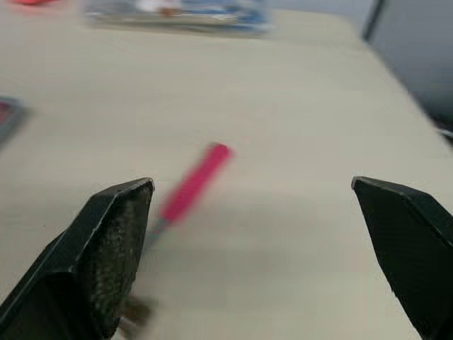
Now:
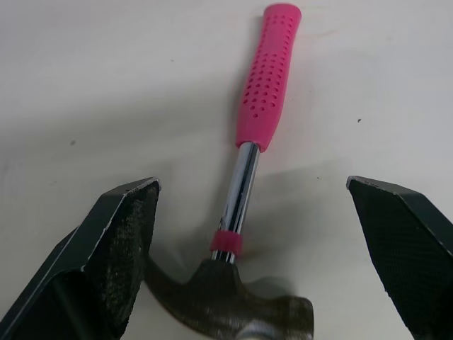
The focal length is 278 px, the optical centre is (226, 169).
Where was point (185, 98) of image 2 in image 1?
[165, 186]
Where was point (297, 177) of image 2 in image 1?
[208, 249]
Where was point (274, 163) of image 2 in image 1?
[198, 237]
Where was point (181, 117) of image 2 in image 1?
[159, 196]
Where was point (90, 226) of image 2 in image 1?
on the gripper
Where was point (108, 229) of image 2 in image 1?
on the gripper
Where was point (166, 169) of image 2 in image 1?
hidden
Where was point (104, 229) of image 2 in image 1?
on the gripper
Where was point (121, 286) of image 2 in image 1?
on the gripper
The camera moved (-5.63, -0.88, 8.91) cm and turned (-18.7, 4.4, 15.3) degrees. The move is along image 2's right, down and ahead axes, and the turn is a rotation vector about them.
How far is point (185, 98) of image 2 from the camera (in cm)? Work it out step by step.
In image 1: (165, 186)
Lens distortion: small
With the camera's turn undone = (165, 186) rotated by (18.7, -4.4, -15.3) degrees = (135, 114)
Parallax in x = 135 - 185 = -50 px
Pixels from centre = 135 - 226 = -91 px
Depth = (focal length * move right - pixels from centre * move ahead) / parallax = (278 * (-5.63) - (-91) * 8.91) / (-50) = (-1565.14 - (-810.81)) / (-50) = -754.33 / (-50) = 15.1 cm
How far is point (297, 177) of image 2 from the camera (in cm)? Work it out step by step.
In image 1: (208, 249)
Lens distortion: small
With the camera's turn undone = (208, 249) rotated by (18.7, -4.4, -15.3) degrees = (197, 162)
Parallax in x = 197 - 297 = -100 px
Pixels from centre = 197 - 226 = -29 px
Depth = (focal length * move right - pixels from centre * move ahead) / parallax = (278 * (-5.63) - (-29) * 8.91) / (-100) = (-1565.14 - (-258.39)) / (-100) = -1306.75 / (-100) = 13.1 cm
